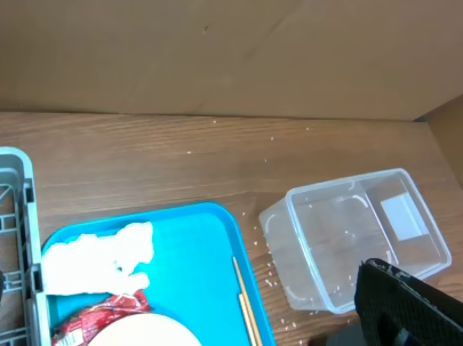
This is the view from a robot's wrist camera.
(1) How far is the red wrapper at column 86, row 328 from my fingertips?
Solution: 415 mm.
